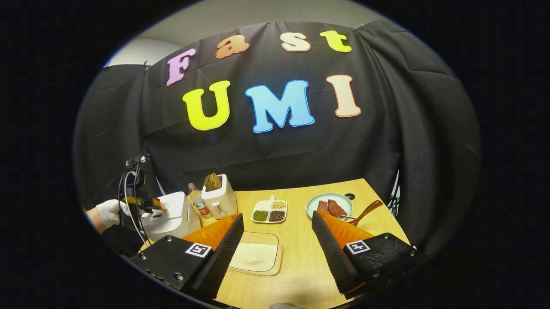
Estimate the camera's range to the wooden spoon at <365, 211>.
approximately 0.321 m
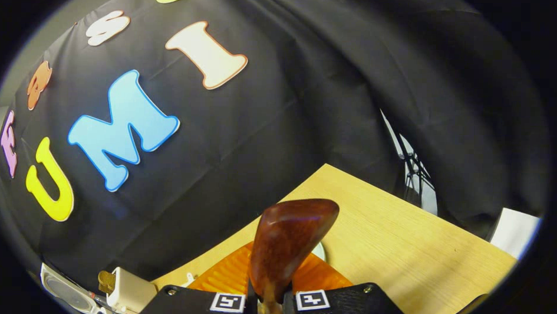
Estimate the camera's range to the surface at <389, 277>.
approximately 0.179 m
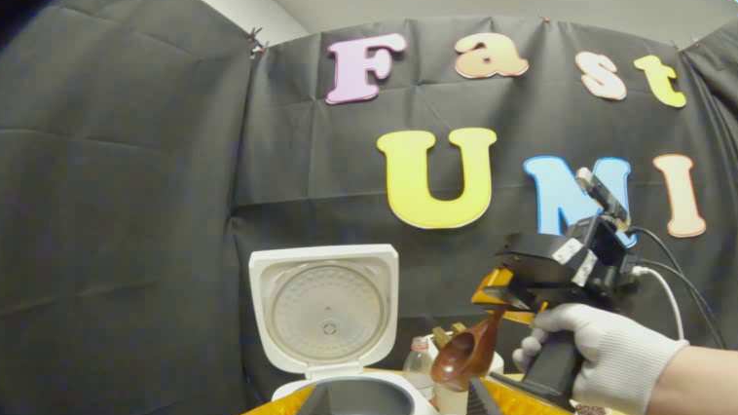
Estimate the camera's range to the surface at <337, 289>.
approximately 0.533 m
